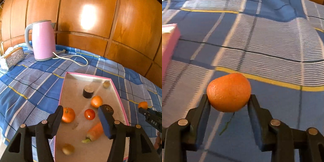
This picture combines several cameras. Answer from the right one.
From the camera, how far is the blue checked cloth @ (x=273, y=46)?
roughly 20.7 centimeters
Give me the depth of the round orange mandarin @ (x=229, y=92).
roughly 10.6 centimeters
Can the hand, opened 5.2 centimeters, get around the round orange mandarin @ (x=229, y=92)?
yes
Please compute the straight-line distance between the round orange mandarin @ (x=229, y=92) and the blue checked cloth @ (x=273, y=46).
roughly 13.6 centimeters
